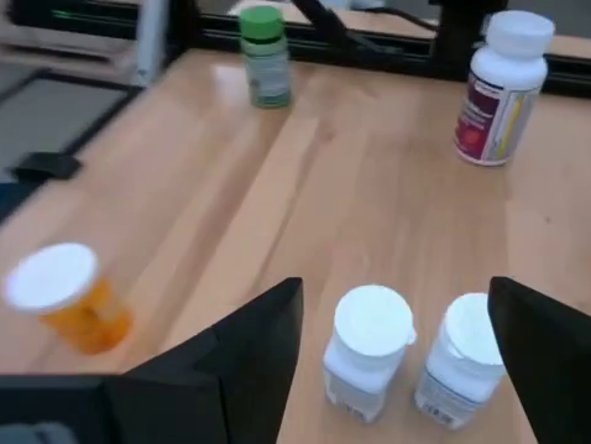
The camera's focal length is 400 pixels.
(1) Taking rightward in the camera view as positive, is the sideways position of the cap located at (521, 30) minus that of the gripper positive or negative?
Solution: positive
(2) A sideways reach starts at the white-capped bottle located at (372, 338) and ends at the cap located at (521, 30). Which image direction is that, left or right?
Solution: right
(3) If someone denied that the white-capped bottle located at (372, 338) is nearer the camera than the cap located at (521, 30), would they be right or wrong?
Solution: wrong
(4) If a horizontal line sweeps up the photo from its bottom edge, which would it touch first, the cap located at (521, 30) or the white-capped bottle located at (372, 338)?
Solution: the white-capped bottle
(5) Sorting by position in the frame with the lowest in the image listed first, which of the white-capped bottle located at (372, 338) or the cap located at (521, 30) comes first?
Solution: the white-capped bottle
